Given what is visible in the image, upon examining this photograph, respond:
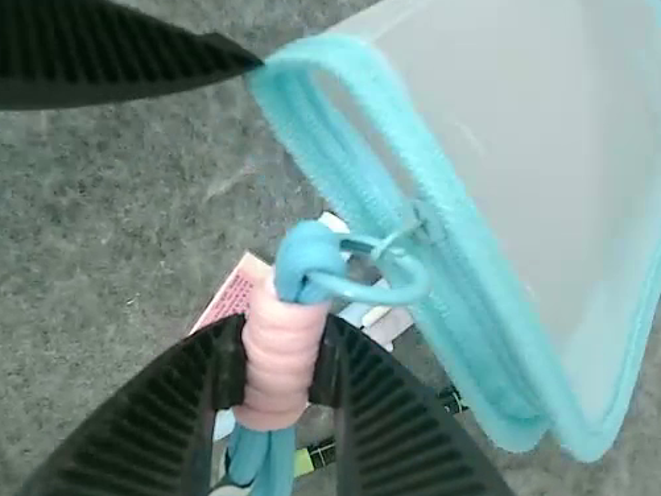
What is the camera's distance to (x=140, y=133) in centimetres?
23.9

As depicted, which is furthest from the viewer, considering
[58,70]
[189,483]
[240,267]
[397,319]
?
[397,319]

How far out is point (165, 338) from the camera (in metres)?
0.25

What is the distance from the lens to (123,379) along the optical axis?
247 millimetres

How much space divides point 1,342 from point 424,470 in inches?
8.17

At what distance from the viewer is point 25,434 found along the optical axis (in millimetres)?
242

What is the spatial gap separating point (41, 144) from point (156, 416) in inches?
6.83

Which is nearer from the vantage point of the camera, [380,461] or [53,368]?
[380,461]

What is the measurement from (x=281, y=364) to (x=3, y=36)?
78 millimetres

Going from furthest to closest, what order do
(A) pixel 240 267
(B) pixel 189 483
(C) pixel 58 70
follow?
(A) pixel 240 267, (C) pixel 58 70, (B) pixel 189 483

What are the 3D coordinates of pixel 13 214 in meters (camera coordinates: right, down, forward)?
(-0.125, -0.013, 0.233)

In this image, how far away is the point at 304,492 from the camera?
0.870 feet

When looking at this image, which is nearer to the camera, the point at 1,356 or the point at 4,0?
the point at 4,0

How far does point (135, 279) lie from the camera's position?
0.24 m

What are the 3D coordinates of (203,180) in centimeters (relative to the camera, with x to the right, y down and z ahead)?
(-5.3, -2.8, 24.6)

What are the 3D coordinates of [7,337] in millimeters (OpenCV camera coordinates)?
(-129, 36, 237)

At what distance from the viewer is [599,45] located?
0.891 ft

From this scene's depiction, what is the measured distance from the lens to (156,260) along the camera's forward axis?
0.24m

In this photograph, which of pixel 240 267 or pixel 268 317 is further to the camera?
pixel 240 267

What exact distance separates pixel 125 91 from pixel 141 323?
144mm

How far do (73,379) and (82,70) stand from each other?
0.17 m

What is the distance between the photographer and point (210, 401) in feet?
0.35
